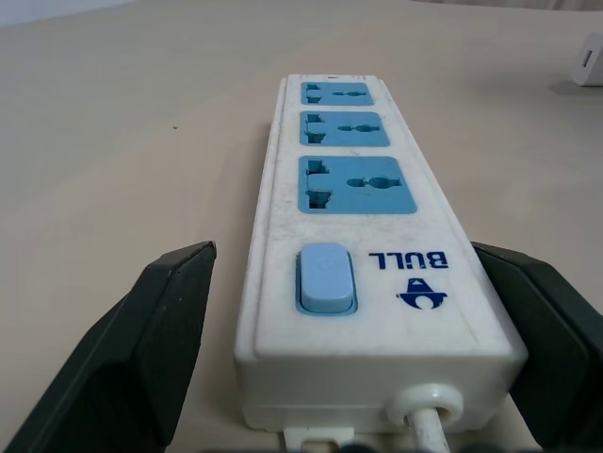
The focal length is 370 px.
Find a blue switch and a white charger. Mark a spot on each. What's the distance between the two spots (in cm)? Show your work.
Blue switch: pixel (327, 294), depth ≈ 7.6 cm
White charger: pixel (375, 326), depth ≈ 7.5 cm
Gap across the image ≈ 1.1 cm
Depth gap = 7.6 - 7.5 = 0.1 cm
Total distance = √(gap across the image² + depth gap²) = √(1.1² + 0.1²) = 1.1 cm
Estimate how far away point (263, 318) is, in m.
0.076
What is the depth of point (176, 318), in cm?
7.8
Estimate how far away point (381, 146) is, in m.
0.137
